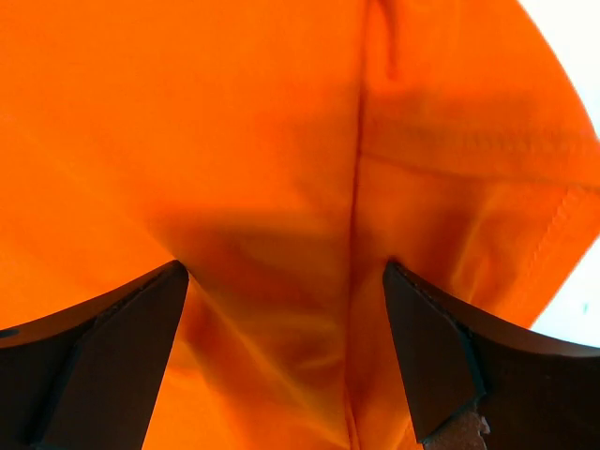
Q: How long would a straight line from the orange cloth near x=262, y=141 to the spot at x=529, y=298 be?
A: 118 millimetres
Q: How long would a straight line from the spot at x=538, y=274 to the spot at x=232, y=414 be?
A: 146 millimetres
Q: Need depth of the orange cloth near x=262, y=141 from the camera.
A: 131 millimetres
Q: Ranking the spot at x=232, y=414 and the spot at x=461, y=51 by distance from the camera, which comes out farther?
A: the spot at x=232, y=414
Q: Depth to the spot at x=22, y=103, please.
A: 135 millimetres
Q: How far off is the spot at x=538, y=274 from whoever took this picture?
A: 137 millimetres
Q: distance camera the spot at x=498, y=232
A: 135 millimetres
